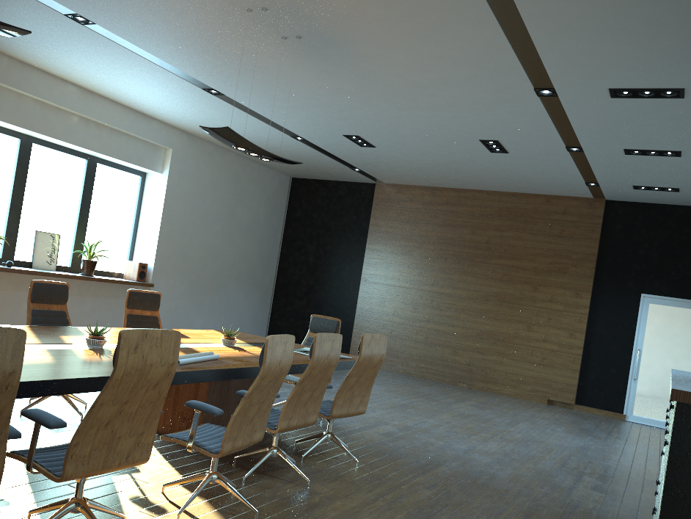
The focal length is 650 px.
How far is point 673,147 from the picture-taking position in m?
7.70

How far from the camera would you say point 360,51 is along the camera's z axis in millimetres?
6248

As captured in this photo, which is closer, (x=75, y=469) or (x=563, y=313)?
(x=75, y=469)

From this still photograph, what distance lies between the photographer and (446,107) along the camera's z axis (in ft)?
24.9

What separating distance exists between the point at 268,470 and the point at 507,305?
25.7ft

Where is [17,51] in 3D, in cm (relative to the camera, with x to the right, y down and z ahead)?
(-400, -254, 807)

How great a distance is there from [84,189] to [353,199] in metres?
5.45

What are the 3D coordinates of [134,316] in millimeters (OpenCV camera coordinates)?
(-2180, 585, 6725)

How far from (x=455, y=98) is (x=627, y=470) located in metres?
4.44

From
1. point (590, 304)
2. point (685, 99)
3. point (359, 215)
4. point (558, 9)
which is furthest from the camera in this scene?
point (359, 215)

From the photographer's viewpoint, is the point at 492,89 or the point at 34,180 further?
the point at 34,180

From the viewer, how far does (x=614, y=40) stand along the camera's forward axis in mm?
5160

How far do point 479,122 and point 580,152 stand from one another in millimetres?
1604

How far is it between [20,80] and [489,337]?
8520 mm

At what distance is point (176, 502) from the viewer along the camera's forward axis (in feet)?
13.0

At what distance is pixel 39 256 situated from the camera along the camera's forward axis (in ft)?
31.5

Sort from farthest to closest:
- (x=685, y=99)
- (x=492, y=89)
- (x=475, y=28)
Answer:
1. (x=492, y=89)
2. (x=685, y=99)
3. (x=475, y=28)

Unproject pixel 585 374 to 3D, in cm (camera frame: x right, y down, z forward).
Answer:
(417, 199, 1120)

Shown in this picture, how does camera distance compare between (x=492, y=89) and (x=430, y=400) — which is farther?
(x=430, y=400)

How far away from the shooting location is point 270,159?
6.01 meters

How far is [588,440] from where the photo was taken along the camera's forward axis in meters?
8.40

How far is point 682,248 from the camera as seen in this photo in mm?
10753

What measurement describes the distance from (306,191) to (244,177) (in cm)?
170
